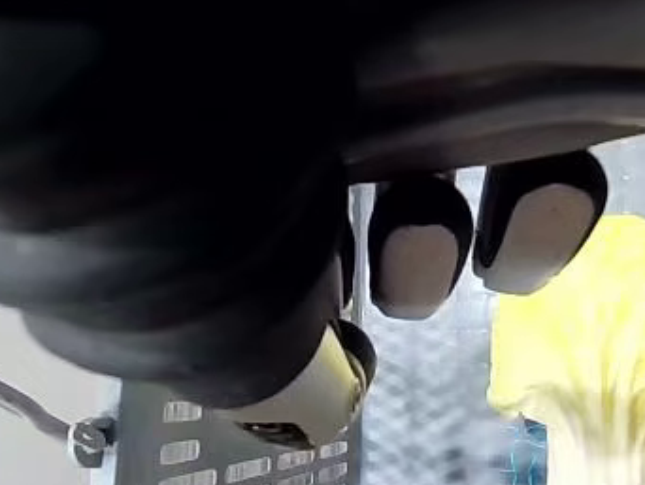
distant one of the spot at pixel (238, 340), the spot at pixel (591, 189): the spot at pixel (591, 189)
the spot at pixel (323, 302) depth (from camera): 8.1 cm
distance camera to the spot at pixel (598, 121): 7.4 cm
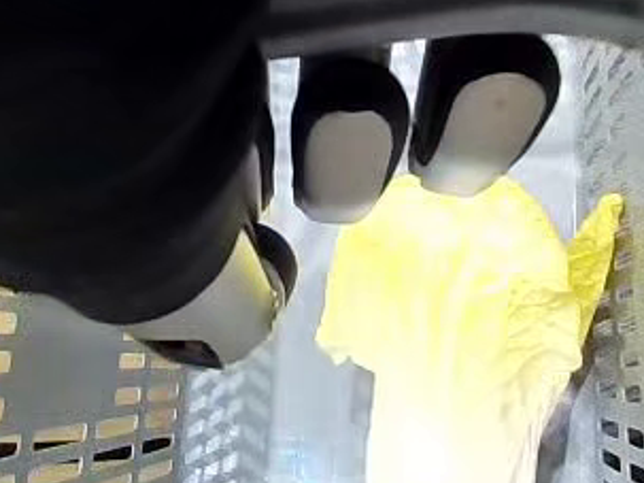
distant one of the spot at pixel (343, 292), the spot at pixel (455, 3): the spot at pixel (343, 292)
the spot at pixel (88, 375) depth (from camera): 28.2 cm
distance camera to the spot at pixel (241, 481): 35.2 cm
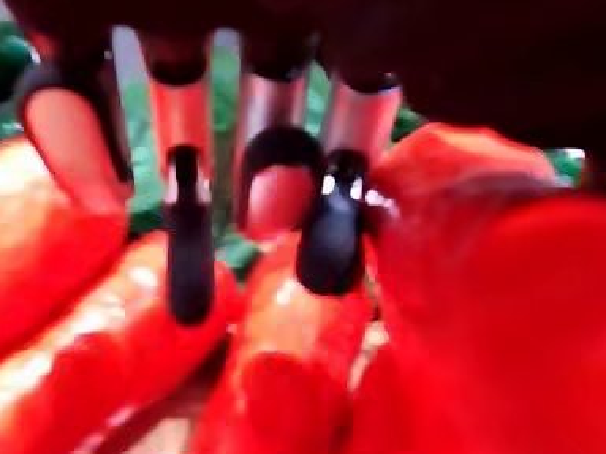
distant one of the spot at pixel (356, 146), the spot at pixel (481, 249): the spot at pixel (356, 146)
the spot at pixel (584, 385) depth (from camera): 5.3 cm
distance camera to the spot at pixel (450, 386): 7.0 cm
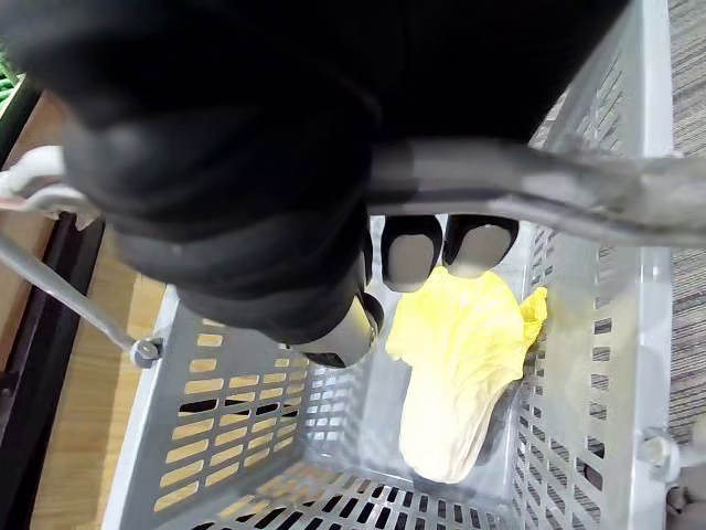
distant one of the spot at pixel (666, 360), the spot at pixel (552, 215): the spot at pixel (666, 360)
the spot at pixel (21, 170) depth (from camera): 8.8 cm
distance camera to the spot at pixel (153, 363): 19.8 cm
